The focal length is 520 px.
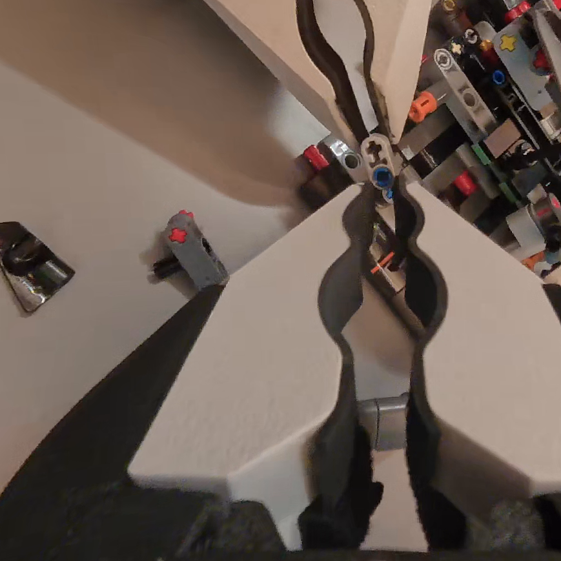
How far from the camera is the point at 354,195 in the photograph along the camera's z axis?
0.120 metres

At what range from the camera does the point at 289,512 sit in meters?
0.077

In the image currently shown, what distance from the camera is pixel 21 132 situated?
0.507ft

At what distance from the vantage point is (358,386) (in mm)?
175

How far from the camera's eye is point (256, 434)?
72 mm

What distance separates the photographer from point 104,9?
16.2 cm

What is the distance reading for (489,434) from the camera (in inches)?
2.61

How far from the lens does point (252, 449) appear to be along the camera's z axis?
2.78 inches
